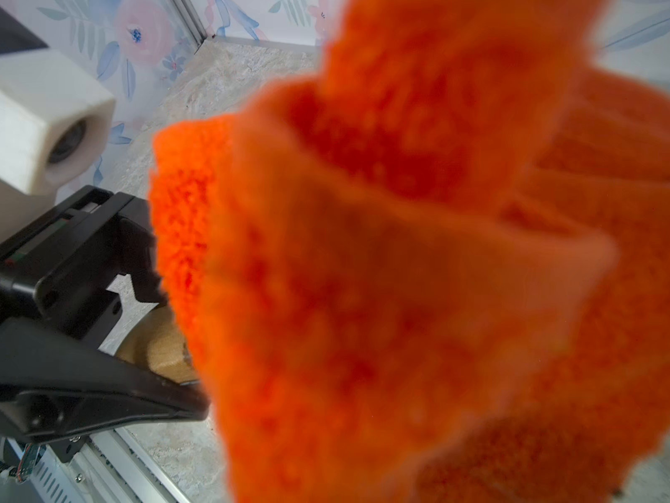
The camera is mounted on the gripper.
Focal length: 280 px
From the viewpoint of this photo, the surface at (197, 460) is 0.348 m away.
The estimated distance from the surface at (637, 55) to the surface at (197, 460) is 0.783 m.
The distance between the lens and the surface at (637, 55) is 0.431 m.
